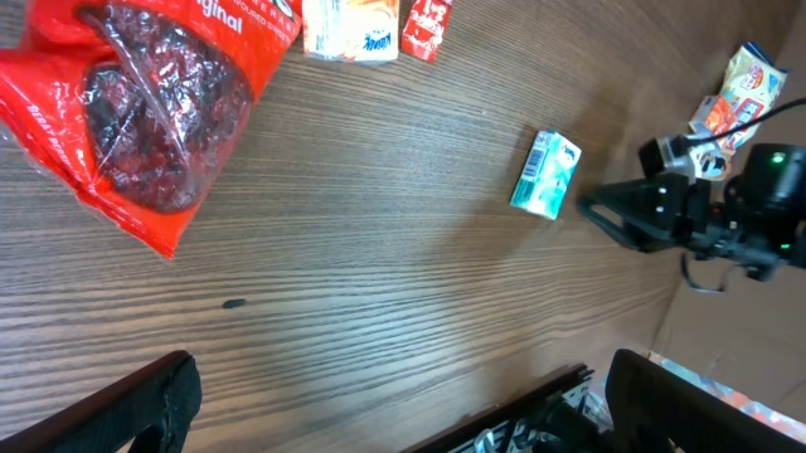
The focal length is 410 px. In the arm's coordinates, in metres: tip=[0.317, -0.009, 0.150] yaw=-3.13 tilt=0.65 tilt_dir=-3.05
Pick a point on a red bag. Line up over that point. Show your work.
Red bag: pixel (135, 76)
Spot straight below the gripper: (214, 190)
Error right in the picture ≈ -0.029 m
Error up in the picture ≈ 0.060 m
Picture right, in the arm's axes = (cos(yaw), sin(yaw)) = (cos(-3.13), sin(-3.13)) = (-1.000, -0.012)
Picture up, in the arm's axes = (-sin(yaw), cos(yaw)) = (0.012, -1.000)
Move = error right · picture right + error up · picture up = -0.029 · (-1.000, -0.012) + 0.060 · (0.012, -1.000) = (0.030, -0.060) m
Target = tip + move = (0.317, -0.009) + (0.030, -0.060) = (0.347, -0.069) m
Distance to move = √(0.030² + (-0.060)²) = 0.067 m
Lined up to begin with (within 0.02 m)? 0.067 ≥ 0.02, so no
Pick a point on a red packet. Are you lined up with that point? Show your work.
Red packet: pixel (426, 25)
Spot straight below the gripper: (214, 190)
Error right in the picture ≈ 0.140 m
Error up in the picture ≈ 0.084 m
Picture right, in the arm's axes = (cos(yaw), sin(yaw)) = (cos(-3.13), sin(-3.13)) = (-1.000, -0.012)
Picture up, in the arm's axes = (-sin(yaw), cos(yaw)) = (0.012, -1.000)
Move = error right · picture right + error up · picture up = 0.140 · (-1.000, -0.012) + 0.084 · (0.012, -1.000) = (-0.139, -0.086) m
Target = tip + move = (0.317, -0.009) + (-0.139, -0.086) = (0.178, -0.095) m
Distance to move = √((-0.139)² + (-0.086)²) = 0.163 m
Lined up (within 0.02 m)? 0.163 ≥ 0.02, so no
